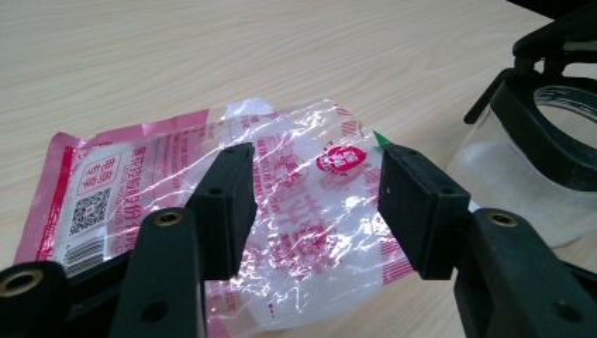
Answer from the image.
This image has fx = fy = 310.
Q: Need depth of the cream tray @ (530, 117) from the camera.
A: This image doesn't seem to have a cream tray in it.
Q: how much deeper in the frame is the surface at (133, 42) than the surface at (514, 134)
A: 15.0 cm.
Q: Can you measure the surface at (203, 200) to the surface at (566, 224)?
A: 19.4 cm.
Q: What distance is the pink packet @ (140, 190) from the camera at?
A: 15.4 cm.
